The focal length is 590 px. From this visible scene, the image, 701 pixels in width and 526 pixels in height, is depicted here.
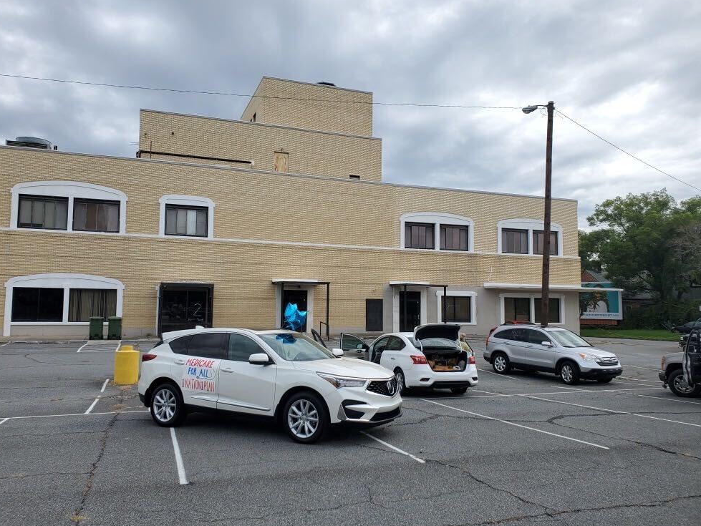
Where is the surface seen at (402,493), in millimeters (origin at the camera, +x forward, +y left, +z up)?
(6040, -538, -2372)

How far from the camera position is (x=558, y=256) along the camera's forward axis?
37.7 meters

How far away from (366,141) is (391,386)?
31.4 meters

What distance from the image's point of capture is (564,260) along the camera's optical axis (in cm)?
3776

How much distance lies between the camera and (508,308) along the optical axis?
35828 millimetres

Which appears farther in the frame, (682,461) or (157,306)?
(157,306)

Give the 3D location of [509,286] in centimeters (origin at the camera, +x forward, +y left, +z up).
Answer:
(3458, -937, -139)

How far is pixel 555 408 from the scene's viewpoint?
11.7 m

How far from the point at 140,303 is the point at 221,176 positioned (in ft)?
24.6

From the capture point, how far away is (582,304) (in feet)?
191

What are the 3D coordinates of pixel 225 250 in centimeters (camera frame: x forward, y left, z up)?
(2962, 632, 62)

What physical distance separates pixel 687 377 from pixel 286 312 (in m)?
20.0

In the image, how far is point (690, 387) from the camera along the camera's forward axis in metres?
13.6

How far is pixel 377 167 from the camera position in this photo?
38243 millimetres

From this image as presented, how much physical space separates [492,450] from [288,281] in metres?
22.2

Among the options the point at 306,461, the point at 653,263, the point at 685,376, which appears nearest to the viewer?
the point at 306,461

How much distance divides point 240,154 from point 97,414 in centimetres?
2657

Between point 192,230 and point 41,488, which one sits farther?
point 192,230

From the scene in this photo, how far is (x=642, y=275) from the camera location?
62.7 meters

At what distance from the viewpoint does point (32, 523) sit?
5.16 metres

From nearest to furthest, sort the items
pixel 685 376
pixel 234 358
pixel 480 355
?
pixel 234 358, pixel 685 376, pixel 480 355

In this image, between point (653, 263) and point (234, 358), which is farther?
point (653, 263)

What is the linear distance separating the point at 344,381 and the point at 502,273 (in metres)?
29.1
